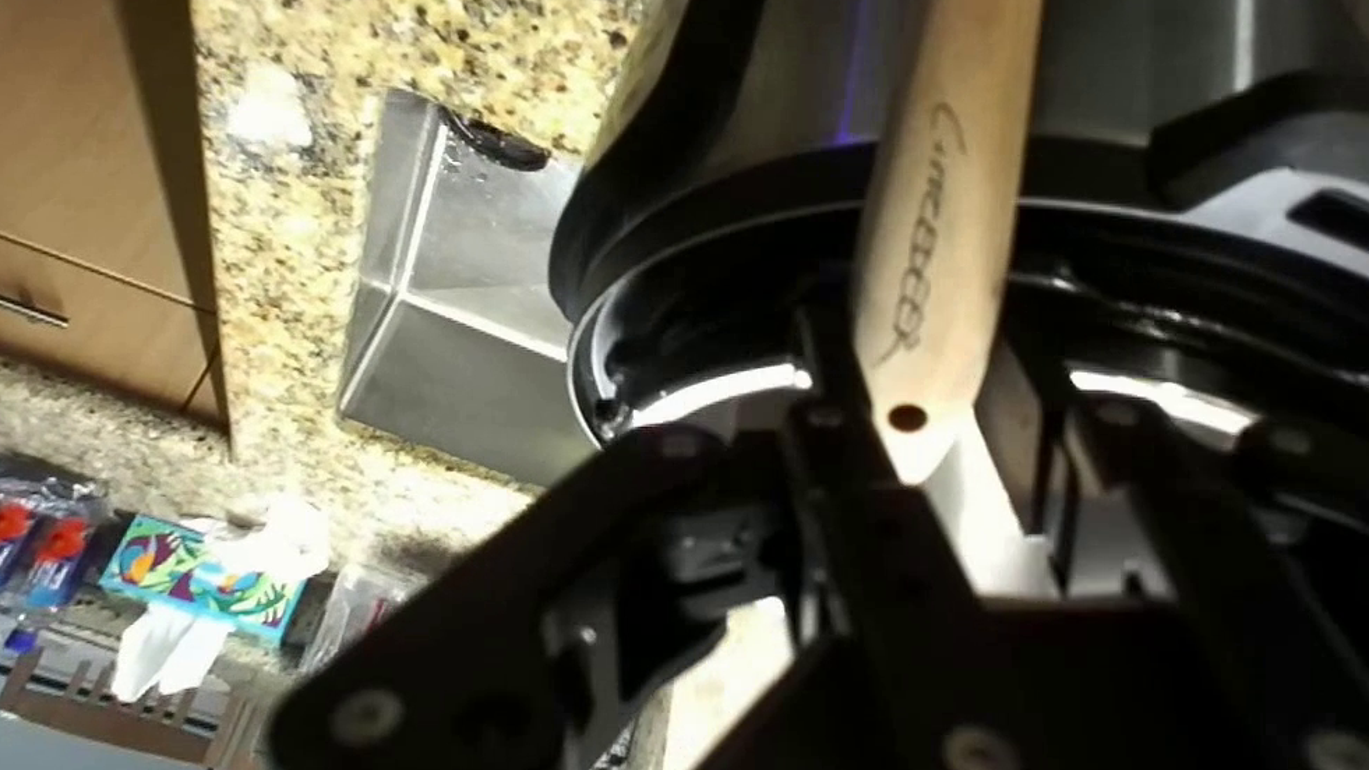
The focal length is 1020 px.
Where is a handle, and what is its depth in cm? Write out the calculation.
Position in the image: (937, 223)
Edge pixels: (890, 114), (1026, 134)
Span in the image = √((1026 - 890)² + (134 - 114)²) = 137 px
Physical span ≈ 1.9 cm
Depth = focal length · physical span / span in the image = 1020 · 1.9 / 137 = 14.1 cm
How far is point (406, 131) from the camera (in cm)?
58.9
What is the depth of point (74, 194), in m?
1.151
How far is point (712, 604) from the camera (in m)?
0.122
